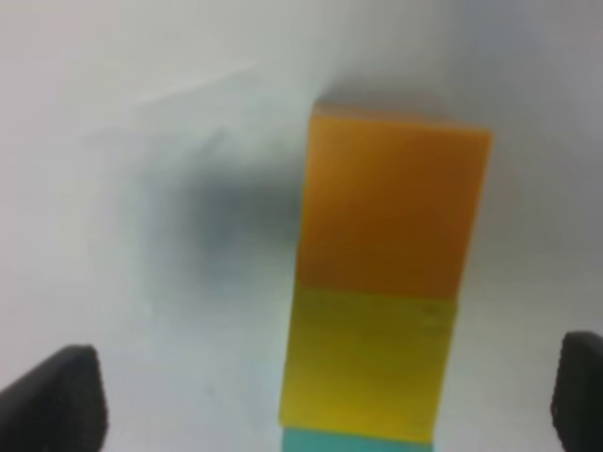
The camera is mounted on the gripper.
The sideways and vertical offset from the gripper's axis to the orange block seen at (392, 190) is 0.018 m to the right and 0.031 m up.
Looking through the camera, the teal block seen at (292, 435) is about 0.143 m away.
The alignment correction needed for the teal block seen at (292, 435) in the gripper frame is 0.005 m to the left and 0.029 m down.
